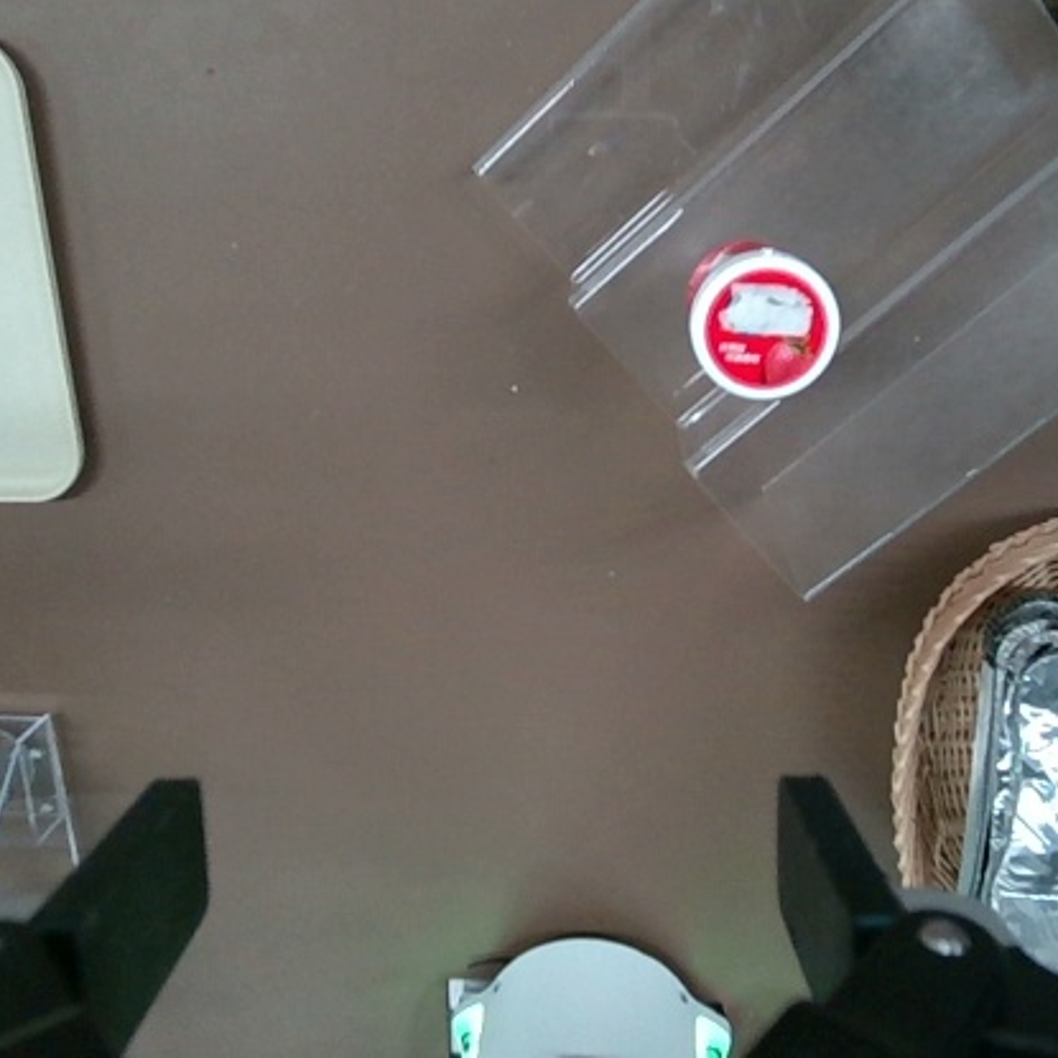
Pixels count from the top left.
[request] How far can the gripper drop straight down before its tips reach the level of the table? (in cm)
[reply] 40.7 centimetres
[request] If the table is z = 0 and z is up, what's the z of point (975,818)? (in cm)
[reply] 7.1 centimetres
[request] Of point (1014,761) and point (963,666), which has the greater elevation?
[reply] Point (1014,761)
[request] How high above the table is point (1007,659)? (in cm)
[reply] 7.5 centimetres
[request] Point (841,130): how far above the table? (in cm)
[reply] 7.0 centimetres
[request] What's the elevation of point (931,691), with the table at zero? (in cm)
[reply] 2.9 centimetres
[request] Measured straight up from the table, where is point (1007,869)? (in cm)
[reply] 6.4 centimetres
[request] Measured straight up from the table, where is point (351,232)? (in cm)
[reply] 0.0 centimetres
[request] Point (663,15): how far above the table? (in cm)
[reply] 0.0 centimetres
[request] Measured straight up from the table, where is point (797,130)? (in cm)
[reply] 7.0 centimetres
